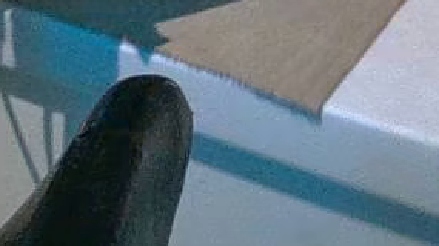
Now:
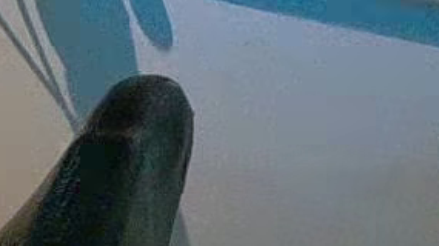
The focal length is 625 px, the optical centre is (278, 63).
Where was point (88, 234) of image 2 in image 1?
on the gripper
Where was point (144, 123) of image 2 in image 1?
on the gripper
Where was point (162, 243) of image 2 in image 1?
on the gripper
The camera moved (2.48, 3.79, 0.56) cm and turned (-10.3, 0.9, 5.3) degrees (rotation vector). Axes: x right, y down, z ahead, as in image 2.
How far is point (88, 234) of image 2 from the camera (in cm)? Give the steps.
Same point in image 1: it moves with the camera, so can't triangulate
Depth by eye ≈ 6.4 cm
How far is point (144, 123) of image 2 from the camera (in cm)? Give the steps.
Same point in image 1: it moves with the camera, so can't triangulate
Depth by eye ≈ 8.5 cm
